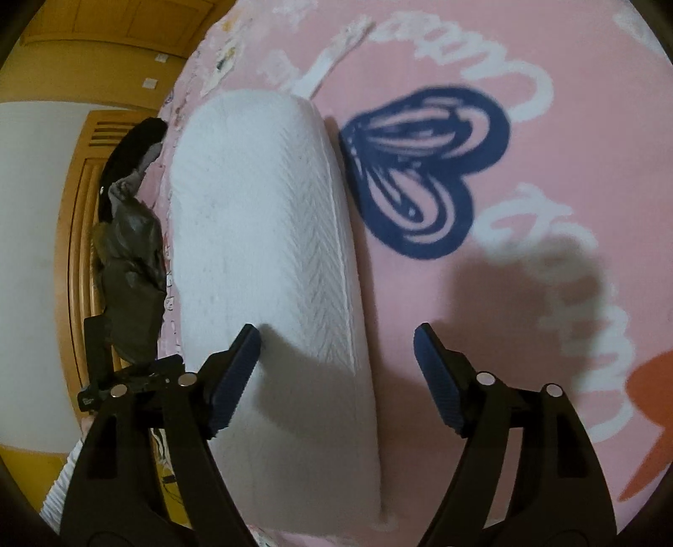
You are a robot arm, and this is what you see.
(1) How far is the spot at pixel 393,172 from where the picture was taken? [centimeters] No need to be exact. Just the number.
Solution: 15
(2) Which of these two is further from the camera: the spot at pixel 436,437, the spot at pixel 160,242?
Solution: spot at pixel 160,242
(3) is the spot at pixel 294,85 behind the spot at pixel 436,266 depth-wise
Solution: Yes.
